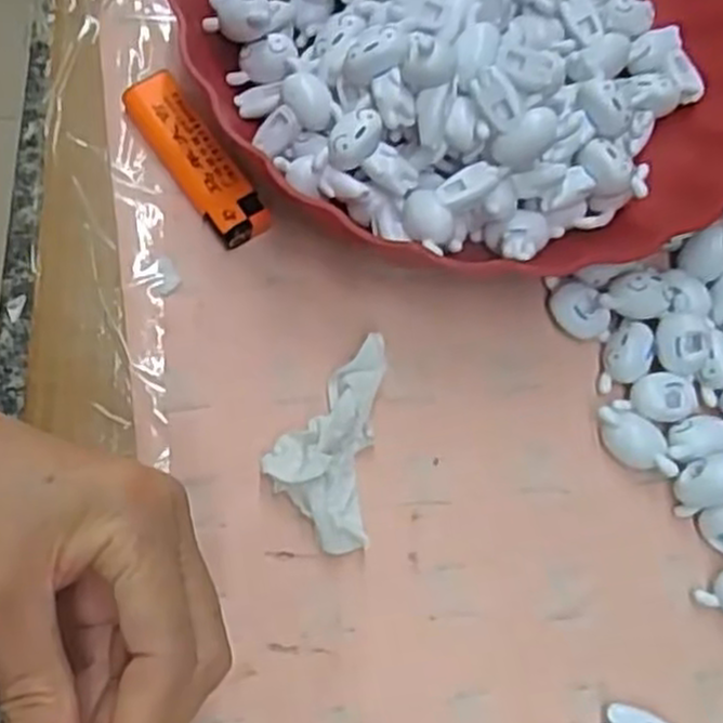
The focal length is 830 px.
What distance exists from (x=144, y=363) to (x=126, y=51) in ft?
0.480

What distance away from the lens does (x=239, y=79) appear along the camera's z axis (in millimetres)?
350

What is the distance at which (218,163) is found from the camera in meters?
0.335

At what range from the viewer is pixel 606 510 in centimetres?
33.5

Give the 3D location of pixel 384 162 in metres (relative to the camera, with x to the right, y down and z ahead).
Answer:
(0.007, -0.074, 0.324)

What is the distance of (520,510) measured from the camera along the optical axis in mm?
327

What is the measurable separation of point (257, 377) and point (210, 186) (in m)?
0.080

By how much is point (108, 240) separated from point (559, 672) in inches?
9.33

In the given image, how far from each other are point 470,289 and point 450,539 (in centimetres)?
10.3

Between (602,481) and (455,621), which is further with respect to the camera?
(602,481)

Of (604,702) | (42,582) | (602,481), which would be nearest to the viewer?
(42,582)

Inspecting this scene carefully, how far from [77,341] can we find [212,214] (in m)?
0.074

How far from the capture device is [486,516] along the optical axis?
0.323 m

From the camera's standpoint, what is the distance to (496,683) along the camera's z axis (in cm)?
30.1

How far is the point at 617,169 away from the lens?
34.7 centimetres

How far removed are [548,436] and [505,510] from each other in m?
0.035

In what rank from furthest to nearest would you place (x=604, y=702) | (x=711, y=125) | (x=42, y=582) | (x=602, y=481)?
(x=711, y=125) > (x=602, y=481) > (x=604, y=702) > (x=42, y=582)

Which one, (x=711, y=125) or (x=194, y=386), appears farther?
(x=711, y=125)

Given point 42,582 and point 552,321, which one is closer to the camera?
point 42,582

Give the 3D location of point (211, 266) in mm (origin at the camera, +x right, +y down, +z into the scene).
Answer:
(-62, -38, 333)

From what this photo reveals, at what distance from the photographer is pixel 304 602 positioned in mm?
294

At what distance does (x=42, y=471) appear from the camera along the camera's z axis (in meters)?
0.206

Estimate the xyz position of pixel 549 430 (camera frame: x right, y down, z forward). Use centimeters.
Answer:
(7.1, 2.8, 34.1)
